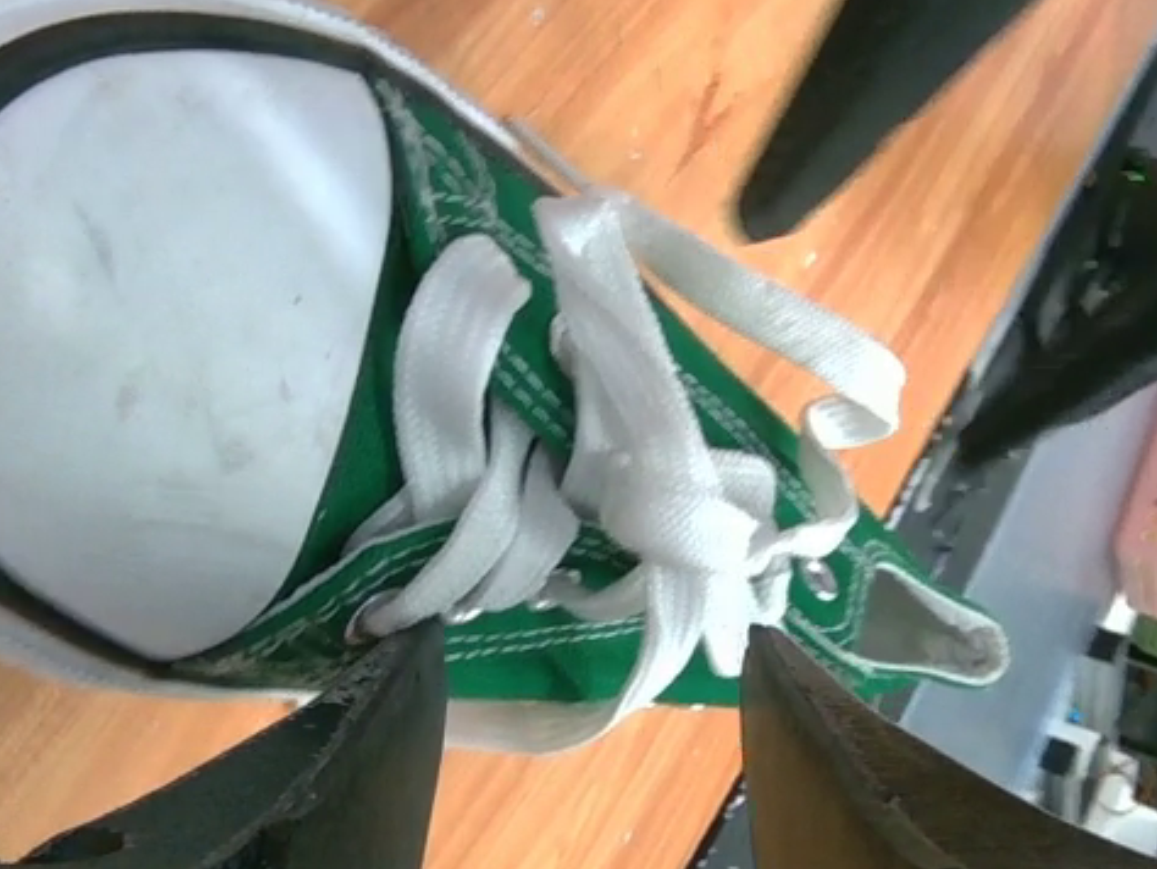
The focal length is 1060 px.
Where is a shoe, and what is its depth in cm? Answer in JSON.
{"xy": [167, 360], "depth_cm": 10.2}
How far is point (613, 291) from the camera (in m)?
0.14
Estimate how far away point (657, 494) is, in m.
0.14
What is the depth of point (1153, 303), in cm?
10.3
